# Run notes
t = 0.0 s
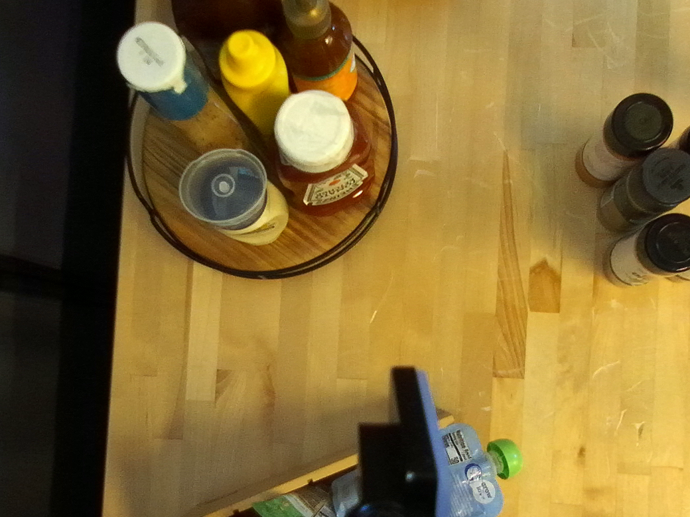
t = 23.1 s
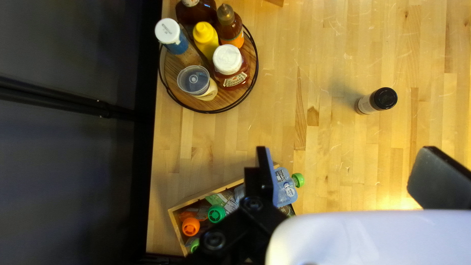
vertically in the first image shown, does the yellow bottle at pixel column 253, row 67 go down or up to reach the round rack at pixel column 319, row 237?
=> down
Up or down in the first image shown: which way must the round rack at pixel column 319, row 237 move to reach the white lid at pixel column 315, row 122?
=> up
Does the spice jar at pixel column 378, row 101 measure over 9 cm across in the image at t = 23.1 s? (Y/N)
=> N
